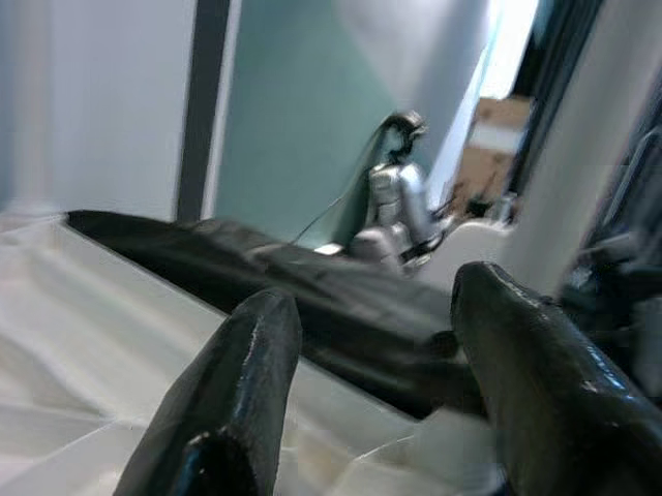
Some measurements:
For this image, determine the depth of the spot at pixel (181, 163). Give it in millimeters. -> 725 millimeters
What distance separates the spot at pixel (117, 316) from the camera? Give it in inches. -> 13.0 inches
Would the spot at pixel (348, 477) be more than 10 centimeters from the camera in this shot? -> Yes
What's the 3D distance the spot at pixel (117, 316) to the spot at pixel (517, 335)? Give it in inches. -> 13.1 inches
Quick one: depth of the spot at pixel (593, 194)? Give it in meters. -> 0.217 meters
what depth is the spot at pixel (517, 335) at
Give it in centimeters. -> 7.0 centimeters
